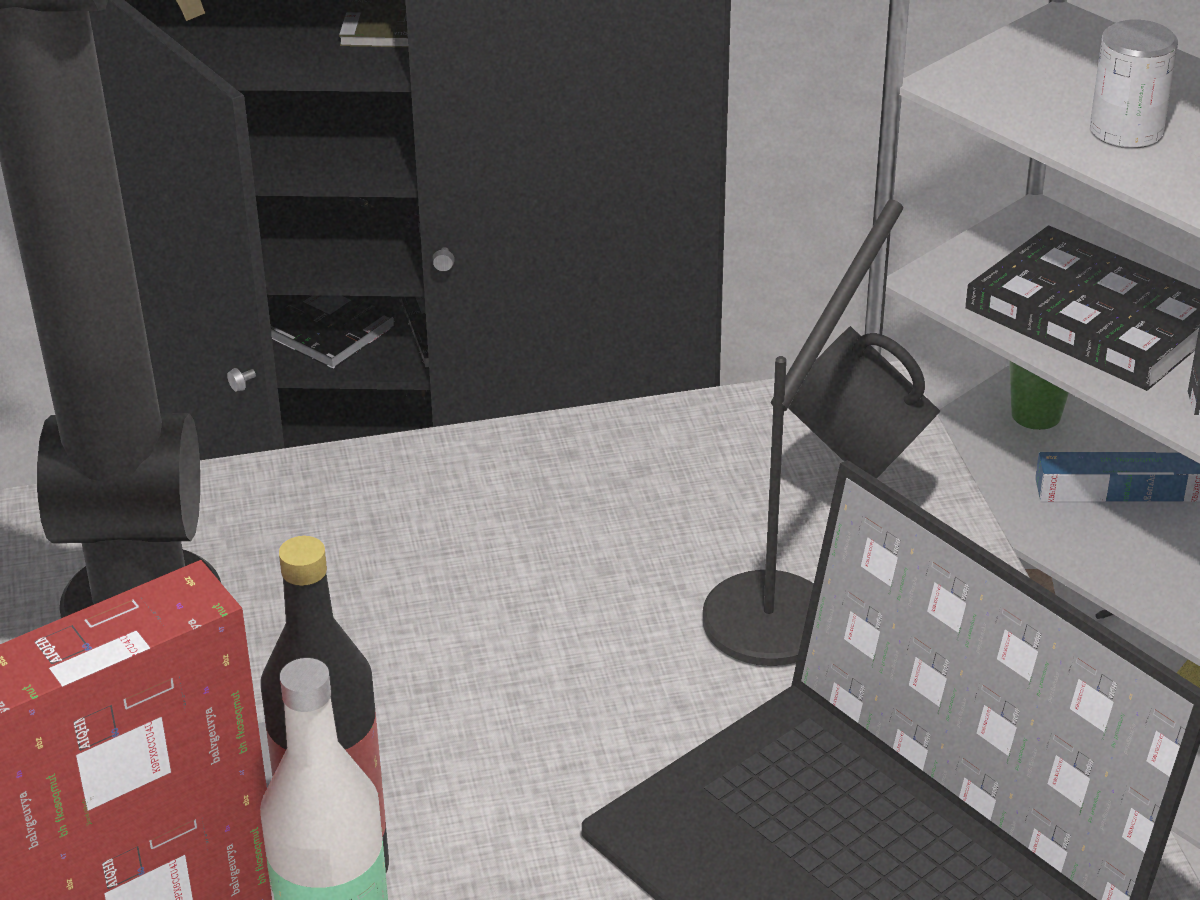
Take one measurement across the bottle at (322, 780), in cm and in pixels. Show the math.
Real size ~ 6.3 cm
Endpoints: (268, 786), (367, 776)
Apparent size = sqrt((367 - 268)**2 + (786 - 776)**2) = 100 px
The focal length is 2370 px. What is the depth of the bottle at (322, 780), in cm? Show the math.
Depth = focal length * real size / apparent size = 2370 * 6.3 / 100 = 149.3 cm
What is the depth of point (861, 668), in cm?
179.0
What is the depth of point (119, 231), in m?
1.661
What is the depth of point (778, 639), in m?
1.893
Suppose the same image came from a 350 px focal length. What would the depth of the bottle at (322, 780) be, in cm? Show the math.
Depth = focal length * real size / apparent size = 350 * 6.3 / 100 = 22.1 cm
